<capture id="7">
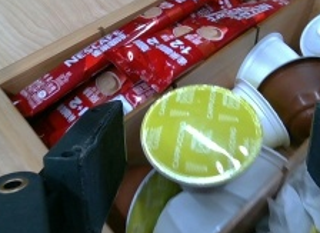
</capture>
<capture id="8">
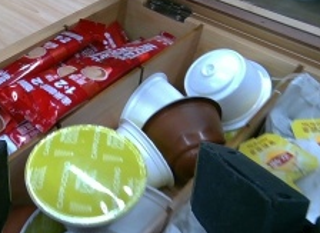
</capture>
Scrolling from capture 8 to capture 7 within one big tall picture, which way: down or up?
down

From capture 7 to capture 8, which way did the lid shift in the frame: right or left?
left

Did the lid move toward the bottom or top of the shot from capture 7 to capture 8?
bottom

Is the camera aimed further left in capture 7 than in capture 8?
yes

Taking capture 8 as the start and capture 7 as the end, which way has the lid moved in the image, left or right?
right

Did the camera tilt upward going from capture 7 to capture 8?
yes

